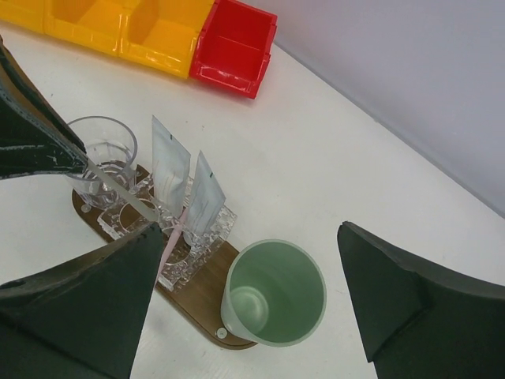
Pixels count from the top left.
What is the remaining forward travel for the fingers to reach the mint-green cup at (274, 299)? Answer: ~4.6 centimeters
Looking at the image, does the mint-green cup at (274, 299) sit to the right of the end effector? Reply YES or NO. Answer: YES
